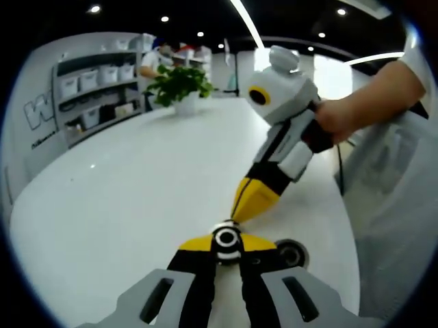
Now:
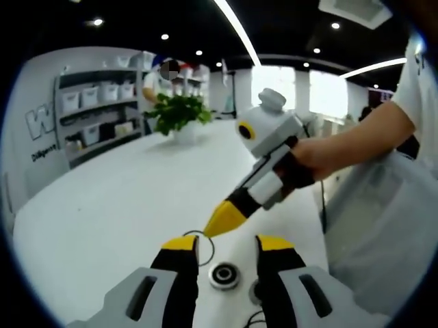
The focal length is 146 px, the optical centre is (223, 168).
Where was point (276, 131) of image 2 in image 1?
moved
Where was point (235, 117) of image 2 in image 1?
[237, 95]
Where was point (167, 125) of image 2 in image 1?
[168, 97]
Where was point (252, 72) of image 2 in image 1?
[255, 55]
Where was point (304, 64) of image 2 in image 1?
[309, 48]
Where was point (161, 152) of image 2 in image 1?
[161, 124]
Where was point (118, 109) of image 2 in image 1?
[118, 91]
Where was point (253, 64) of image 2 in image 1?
[256, 46]
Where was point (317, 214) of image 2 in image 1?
[334, 181]
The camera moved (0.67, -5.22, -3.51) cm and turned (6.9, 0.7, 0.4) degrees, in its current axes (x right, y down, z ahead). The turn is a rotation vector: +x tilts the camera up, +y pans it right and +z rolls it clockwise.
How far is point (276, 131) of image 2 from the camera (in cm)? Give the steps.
Same point in image 1: it moved, so can't triangulate
Depth ≈ 15.4 cm
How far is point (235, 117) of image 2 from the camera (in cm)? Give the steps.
Same point in image 1: (237, 95)
Lens distortion: too large to triangulate
Depth ≈ 206.7 cm
